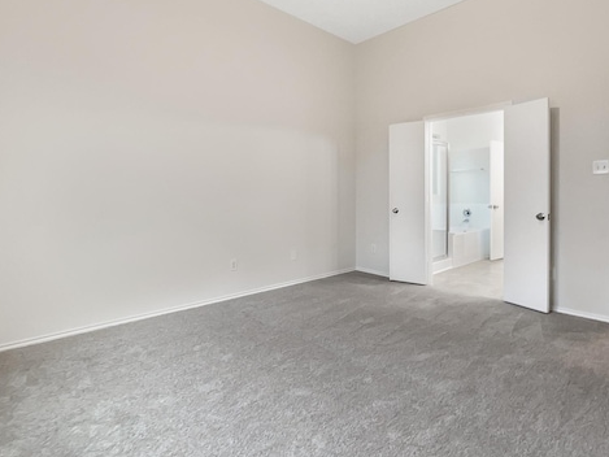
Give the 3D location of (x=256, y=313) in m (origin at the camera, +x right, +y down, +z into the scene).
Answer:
(-0.42, 0.79, 3.34)

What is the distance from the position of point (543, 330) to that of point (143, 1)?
4.46 m

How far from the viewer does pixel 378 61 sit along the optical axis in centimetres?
452

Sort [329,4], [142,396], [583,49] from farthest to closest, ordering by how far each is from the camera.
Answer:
[329,4]
[583,49]
[142,396]

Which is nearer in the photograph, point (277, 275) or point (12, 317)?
point (12, 317)

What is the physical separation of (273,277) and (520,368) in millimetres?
2752

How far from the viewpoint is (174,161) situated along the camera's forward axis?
3396mm

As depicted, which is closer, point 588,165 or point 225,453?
point 225,453

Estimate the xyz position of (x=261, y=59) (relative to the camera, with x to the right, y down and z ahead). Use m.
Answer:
(-0.46, -1.96, 3.90)

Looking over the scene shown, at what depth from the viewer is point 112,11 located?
9.85 feet

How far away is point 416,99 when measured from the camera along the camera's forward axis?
412 centimetres

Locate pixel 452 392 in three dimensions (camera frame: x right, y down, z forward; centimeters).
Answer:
(84, 91, 186)

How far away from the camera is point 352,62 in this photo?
15.8ft

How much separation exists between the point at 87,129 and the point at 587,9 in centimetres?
440

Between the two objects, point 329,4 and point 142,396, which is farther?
point 329,4

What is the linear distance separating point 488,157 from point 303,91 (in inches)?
139

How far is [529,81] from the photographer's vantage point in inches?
121

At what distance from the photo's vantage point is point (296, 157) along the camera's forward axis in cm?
427

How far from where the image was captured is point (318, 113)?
447 cm

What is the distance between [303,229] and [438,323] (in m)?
2.09

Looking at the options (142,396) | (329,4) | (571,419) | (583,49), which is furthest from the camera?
(329,4)

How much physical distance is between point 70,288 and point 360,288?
9.01 ft

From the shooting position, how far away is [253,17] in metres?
3.79
